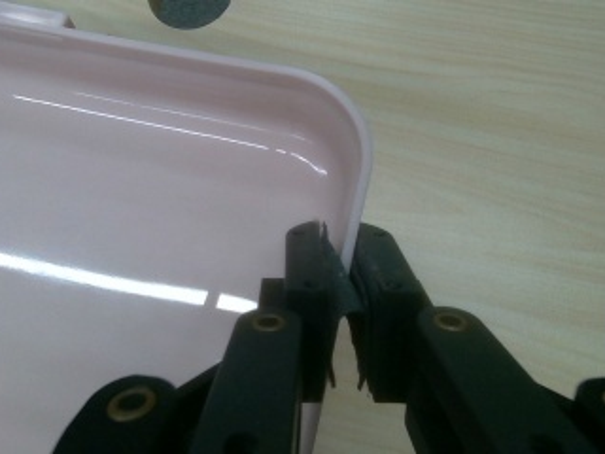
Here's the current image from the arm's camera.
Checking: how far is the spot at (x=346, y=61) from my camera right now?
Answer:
Somewhere near 227 millimeters.
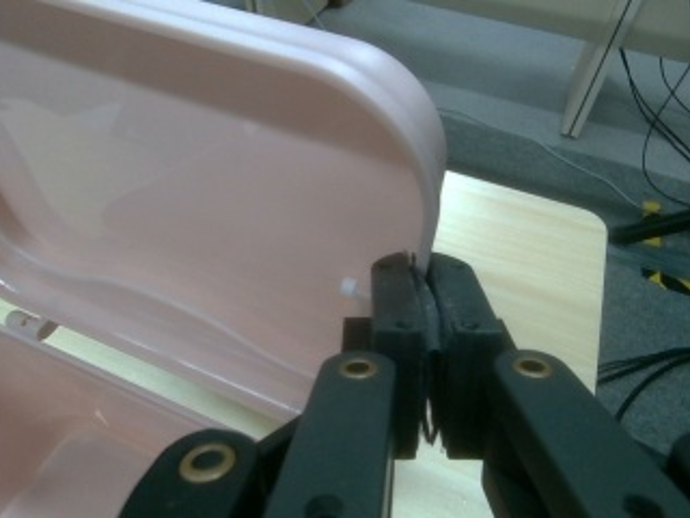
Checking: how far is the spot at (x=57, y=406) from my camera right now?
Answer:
Somewhere near 305 millimeters.
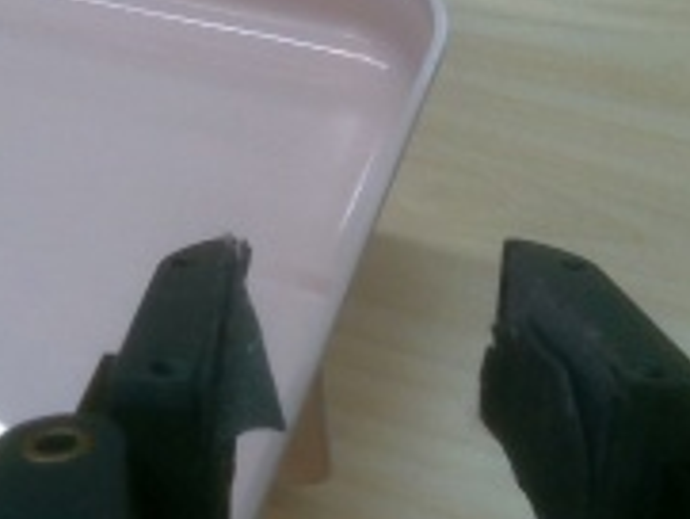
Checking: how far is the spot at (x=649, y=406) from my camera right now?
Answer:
Somewhere near 72 millimeters.
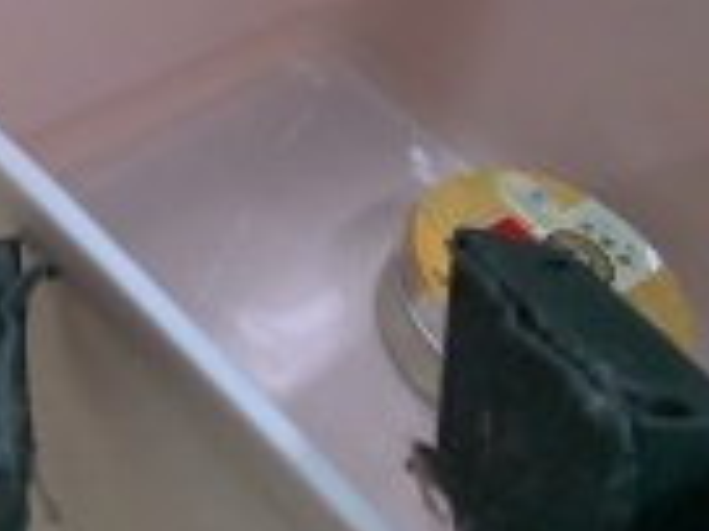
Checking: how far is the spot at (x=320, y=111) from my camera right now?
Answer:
Somewhere near 319 millimeters.
